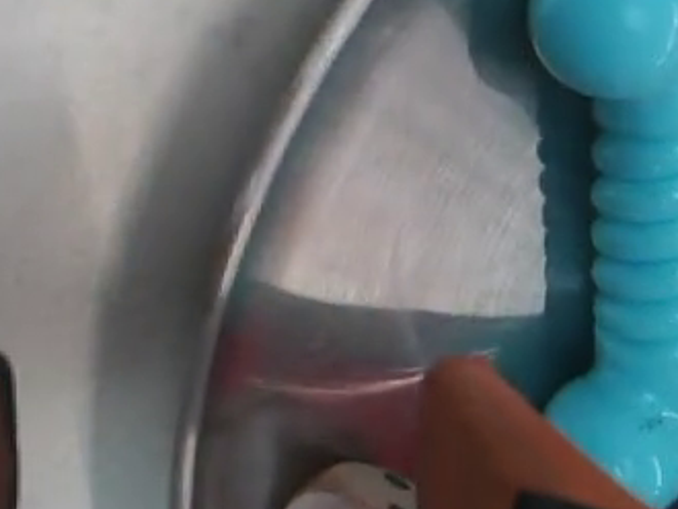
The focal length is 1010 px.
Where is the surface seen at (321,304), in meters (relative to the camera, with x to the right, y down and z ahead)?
(-0.003, 0.009, 0.187)

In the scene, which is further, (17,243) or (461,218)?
(461,218)

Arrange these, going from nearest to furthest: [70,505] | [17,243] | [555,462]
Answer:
1. [555,462]
2. [17,243]
3. [70,505]

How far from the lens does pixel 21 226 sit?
147 millimetres

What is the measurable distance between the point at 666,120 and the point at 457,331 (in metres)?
0.06

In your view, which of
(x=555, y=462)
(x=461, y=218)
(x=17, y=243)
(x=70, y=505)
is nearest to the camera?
(x=555, y=462)

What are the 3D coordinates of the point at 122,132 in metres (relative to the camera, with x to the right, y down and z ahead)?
(-0.033, -0.019, 0.152)

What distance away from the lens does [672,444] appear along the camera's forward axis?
0.23m

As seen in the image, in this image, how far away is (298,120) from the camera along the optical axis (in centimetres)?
15.5

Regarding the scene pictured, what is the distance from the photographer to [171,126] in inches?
6.18

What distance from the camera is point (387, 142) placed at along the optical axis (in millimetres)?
182

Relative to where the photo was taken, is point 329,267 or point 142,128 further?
point 329,267

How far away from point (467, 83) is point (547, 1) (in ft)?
0.07

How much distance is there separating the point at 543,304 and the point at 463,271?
0.088 ft

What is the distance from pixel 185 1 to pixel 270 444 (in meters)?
0.08

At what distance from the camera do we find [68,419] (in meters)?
0.17

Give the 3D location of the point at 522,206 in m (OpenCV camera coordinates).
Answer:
(0.037, -0.010, 0.211)

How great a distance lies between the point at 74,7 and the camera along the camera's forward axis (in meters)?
0.14

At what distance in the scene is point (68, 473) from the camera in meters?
0.17

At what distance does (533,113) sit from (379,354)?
0.06 m

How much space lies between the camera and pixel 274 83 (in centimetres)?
16.6

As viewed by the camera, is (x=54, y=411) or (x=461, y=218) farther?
(x=461, y=218)

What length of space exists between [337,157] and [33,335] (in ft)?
0.20
